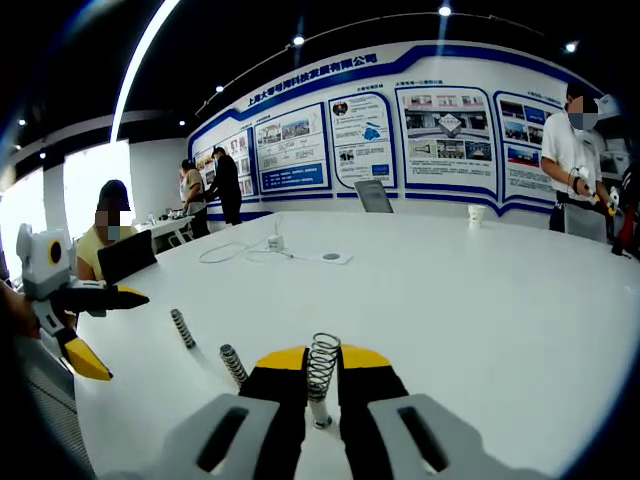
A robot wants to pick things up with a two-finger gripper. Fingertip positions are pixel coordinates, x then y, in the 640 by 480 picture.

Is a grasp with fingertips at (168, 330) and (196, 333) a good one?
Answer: Yes

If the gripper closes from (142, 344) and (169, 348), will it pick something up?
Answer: No

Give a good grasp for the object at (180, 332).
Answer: [[172, 335], [194, 325]]

